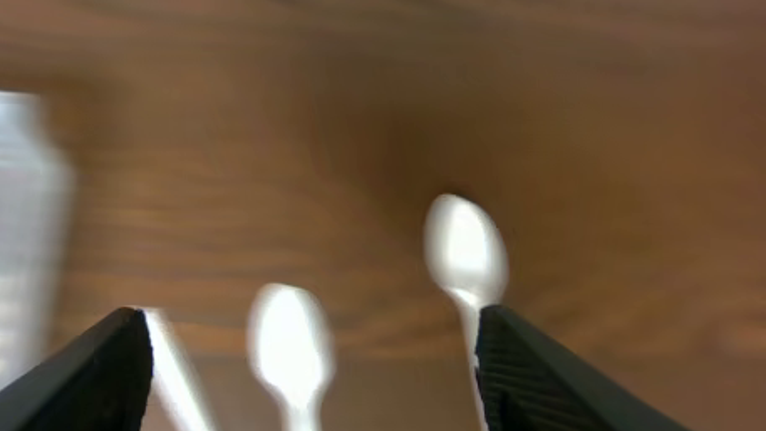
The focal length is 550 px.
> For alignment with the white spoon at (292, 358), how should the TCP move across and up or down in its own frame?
Roughly 0.7 cm left and 16.7 cm down.
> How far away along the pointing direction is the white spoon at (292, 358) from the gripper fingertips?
That'd be 16.4 cm.
